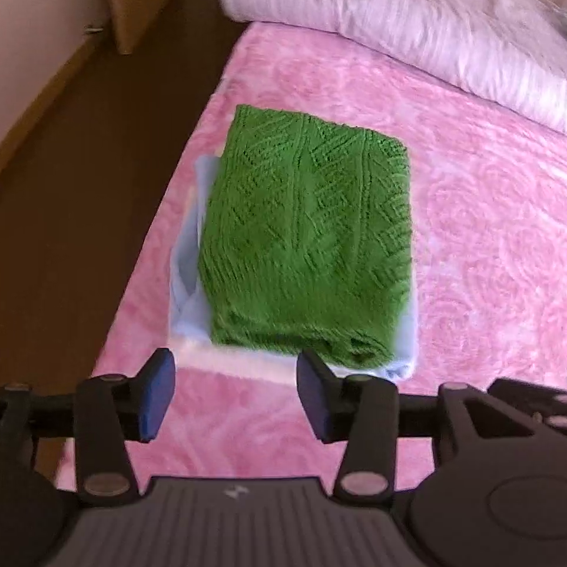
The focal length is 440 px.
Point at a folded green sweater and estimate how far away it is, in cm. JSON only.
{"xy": [304, 236], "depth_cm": 38.2}
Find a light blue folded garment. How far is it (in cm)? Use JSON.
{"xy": [186, 283], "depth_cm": 39.4}
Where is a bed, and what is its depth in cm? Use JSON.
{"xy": [539, 259], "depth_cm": 52.8}
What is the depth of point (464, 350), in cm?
44.7
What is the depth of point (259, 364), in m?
0.42
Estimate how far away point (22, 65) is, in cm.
134.0
